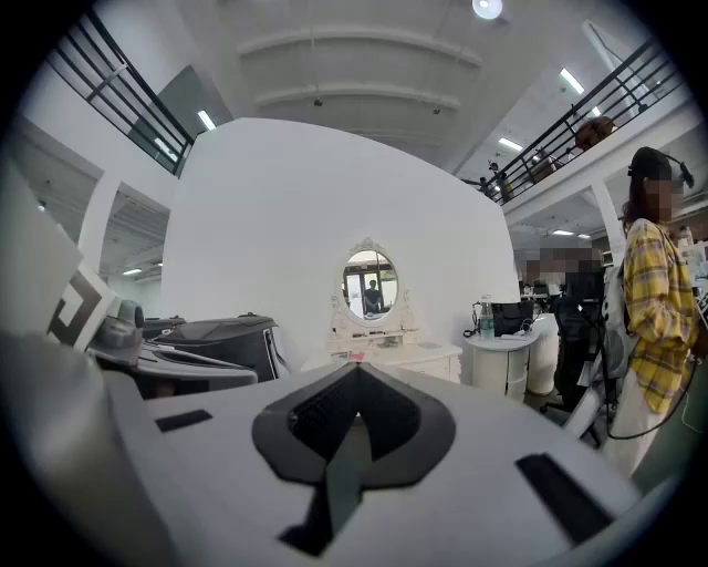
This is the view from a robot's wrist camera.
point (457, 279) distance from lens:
55.0 in
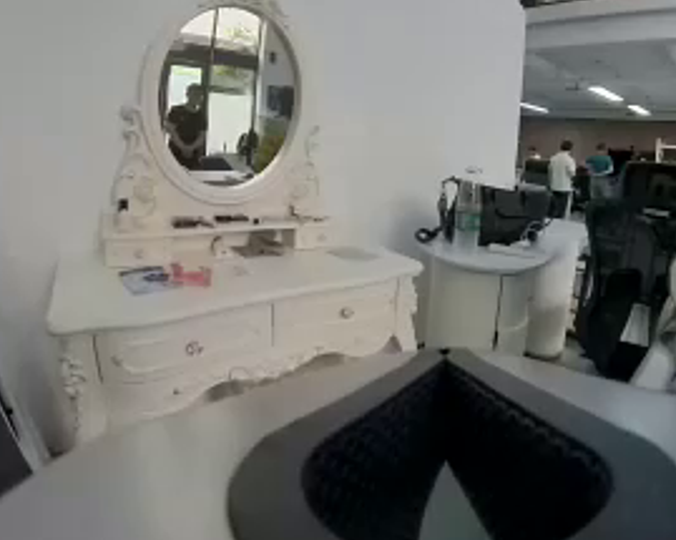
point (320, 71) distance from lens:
47.8 in
